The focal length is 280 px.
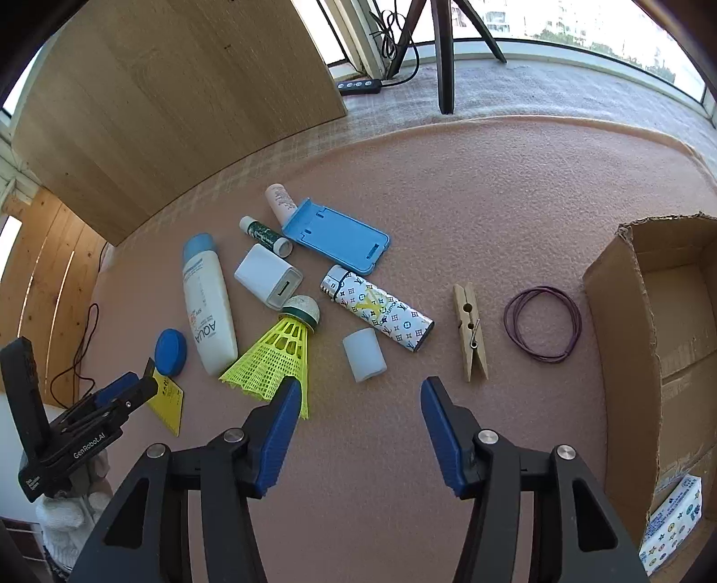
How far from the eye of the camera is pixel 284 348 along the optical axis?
0.520ft

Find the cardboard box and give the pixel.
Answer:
(628, 292)

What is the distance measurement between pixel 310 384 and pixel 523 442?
0.144 metres

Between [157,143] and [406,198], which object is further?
[157,143]

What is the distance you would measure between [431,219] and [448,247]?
0.090 ft

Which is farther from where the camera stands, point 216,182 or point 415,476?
point 216,182

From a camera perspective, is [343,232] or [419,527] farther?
[343,232]

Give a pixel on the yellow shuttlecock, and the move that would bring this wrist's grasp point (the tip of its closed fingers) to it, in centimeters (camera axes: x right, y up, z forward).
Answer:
(274, 359), offset (-5.0, 0.9, 2.1)

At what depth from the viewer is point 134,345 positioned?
27.7 cm

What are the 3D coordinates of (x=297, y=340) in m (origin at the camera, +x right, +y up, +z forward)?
(-0.038, -0.018, 0.167)

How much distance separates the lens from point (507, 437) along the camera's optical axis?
0.439 feet

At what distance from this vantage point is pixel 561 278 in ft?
0.485

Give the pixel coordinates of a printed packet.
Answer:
(672, 525)

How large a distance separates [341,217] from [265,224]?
87mm

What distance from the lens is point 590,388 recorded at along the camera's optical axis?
12.3 cm

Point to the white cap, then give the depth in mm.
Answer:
(364, 354), 166 mm

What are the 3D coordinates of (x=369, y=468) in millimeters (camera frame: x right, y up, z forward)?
(6, -99, 154)

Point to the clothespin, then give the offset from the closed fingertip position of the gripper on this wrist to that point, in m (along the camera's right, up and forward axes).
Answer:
(471,334), offset (0.063, 0.023, 0.020)

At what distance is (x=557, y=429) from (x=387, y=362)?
0.389ft

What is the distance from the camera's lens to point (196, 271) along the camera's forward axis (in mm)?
221

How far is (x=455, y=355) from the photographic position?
15.9cm

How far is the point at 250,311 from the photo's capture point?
0.720 ft
